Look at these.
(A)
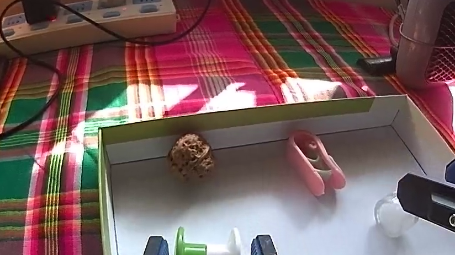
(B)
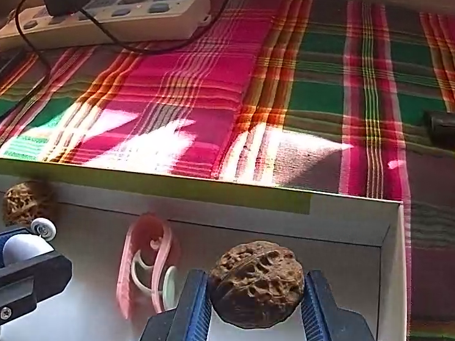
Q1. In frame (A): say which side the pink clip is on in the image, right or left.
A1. Right

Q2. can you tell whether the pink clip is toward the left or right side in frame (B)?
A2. Left

